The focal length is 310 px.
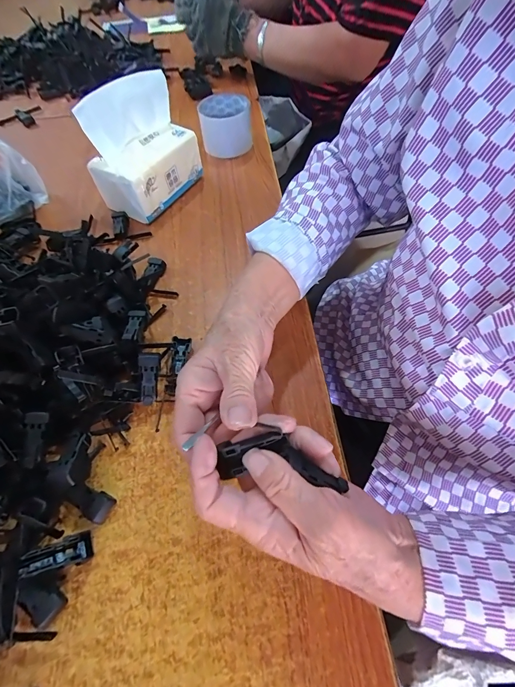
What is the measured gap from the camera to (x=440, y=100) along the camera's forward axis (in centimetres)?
19.3

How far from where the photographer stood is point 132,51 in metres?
0.68

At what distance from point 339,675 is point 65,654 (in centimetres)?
19.2

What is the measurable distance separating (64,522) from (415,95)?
429mm

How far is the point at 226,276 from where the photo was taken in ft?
1.31

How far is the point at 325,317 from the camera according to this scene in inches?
17.81

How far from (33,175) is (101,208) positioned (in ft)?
0.38

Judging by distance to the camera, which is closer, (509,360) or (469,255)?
(509,360)

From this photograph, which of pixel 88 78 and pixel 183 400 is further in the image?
pixel 88 78

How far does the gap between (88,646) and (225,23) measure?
88.4 cm

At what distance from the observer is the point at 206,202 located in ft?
1.54

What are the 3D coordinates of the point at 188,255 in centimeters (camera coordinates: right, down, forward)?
(-9.3, -11.8, 42.3)

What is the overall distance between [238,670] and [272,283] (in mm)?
285

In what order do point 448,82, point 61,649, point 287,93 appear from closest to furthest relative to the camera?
point 448,82 → point 61,649 → point 287,93

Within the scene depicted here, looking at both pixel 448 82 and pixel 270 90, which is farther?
pixel 270 90

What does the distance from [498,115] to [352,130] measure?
0.13 metres

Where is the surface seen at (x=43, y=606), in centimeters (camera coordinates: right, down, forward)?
(-15.4, 18.9, 22.6)

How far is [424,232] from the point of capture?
22.1 cm

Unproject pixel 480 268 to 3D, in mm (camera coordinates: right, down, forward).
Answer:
(150, -50, 211)

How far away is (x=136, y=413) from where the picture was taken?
31.1 centimetres

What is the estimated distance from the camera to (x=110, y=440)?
11.68 inches

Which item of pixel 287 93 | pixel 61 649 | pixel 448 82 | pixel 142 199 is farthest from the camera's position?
pixel 287 93

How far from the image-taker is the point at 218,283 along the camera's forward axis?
392 mm
